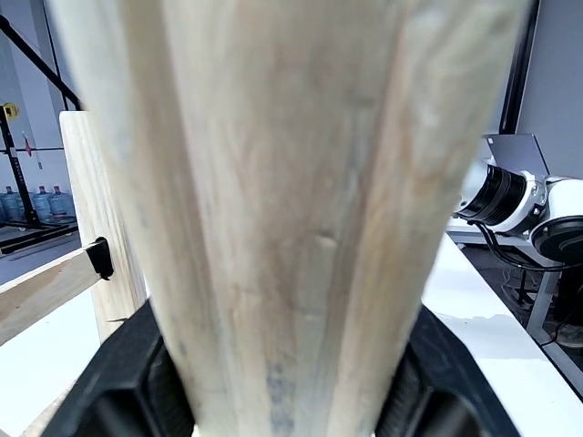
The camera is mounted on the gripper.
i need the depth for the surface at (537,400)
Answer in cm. Around 23.8 cm.
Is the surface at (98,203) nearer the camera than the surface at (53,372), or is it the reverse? The surface at (98,203).
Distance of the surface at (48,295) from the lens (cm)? Around 18.0 cm.
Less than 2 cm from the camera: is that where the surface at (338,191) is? No.
